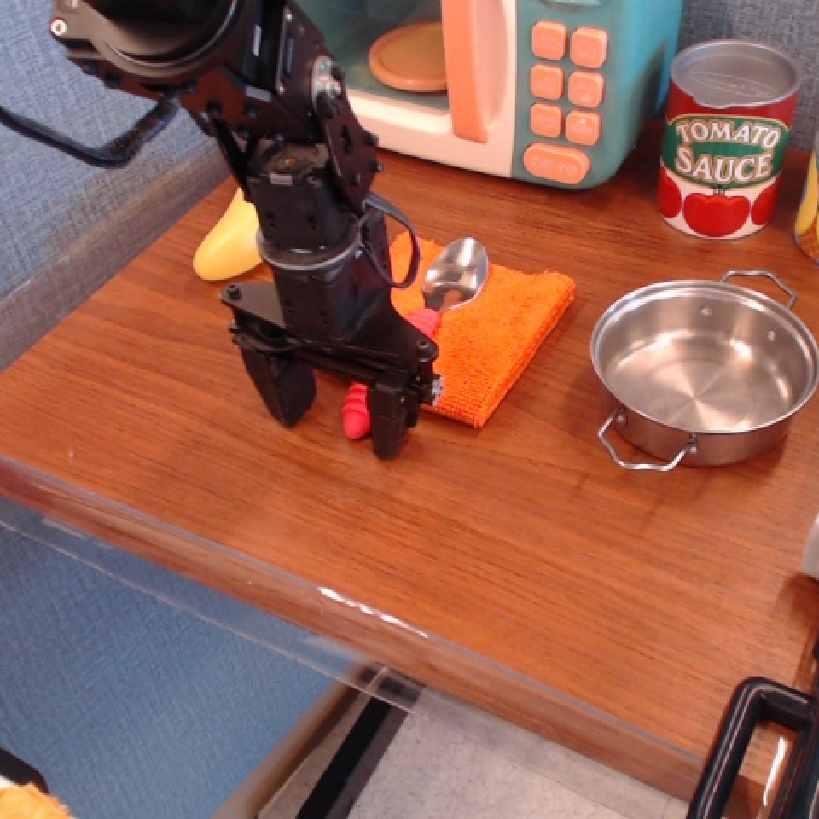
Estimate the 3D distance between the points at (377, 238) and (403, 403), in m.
0.069
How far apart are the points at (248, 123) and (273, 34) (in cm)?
3.0
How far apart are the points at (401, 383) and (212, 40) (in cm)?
18.2
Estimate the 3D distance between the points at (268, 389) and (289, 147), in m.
0.123
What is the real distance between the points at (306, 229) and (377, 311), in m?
0.061
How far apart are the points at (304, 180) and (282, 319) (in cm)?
8.3
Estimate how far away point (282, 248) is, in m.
0.392
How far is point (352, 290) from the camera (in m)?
0.415
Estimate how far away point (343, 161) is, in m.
0.365
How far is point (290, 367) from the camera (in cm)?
46.9
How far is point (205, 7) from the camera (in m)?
0.262
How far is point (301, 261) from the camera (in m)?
0.387
